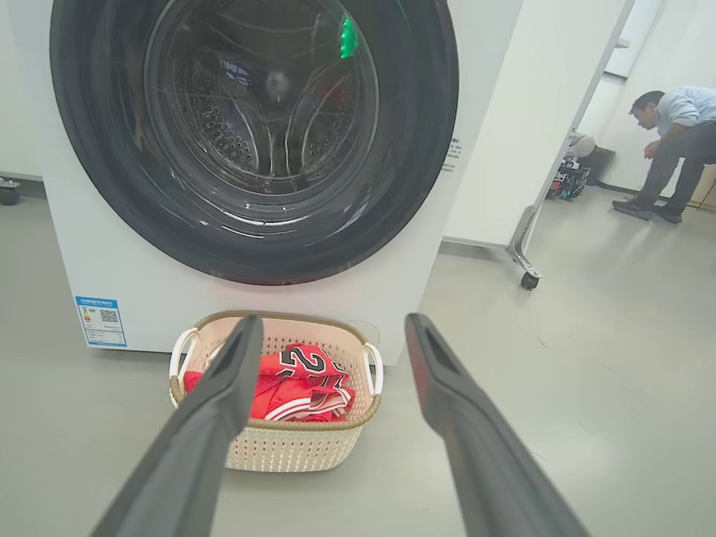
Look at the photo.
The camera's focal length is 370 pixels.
### Nearer to camera: the clothes at (297, 381), or the basket at (290, 447)?
The basket.

### How far do you reckon point (397, 415) is from the clothes at (297, 381)?
258 millimeters.

### I want to know how far the door at (257, 127) is from the camera.
546 millimeters.

### Would you say point (397, 415) or point (289, 175) is farther from the camera?
Point (397, 415).

